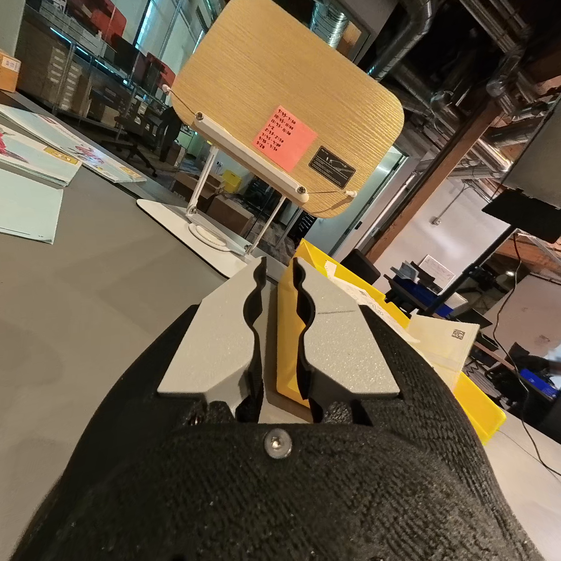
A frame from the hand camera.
<question>Quick one: the surface at 124,41 or the surface at 116,210, which is farther out from the camera?</question>
<answer>The surface at 124,41.</answer>
<question>Say the depth of the surface at 62,68.</question>
<answer>2547 millimetres.</answer>
<question>Kindly provide the distance between the surface at 116,210 and the surface at 62,68.</question>
<answer>3782 millimetres.</answer>
<question>What's the length of the vector from the surface at 124,41 to the surface at 279,414?</question>
<answer>4824 millimetres.</answer>
<question>Camera-to-surface at 61,324 range?</question>
<answer>155 millimetres.</answer>
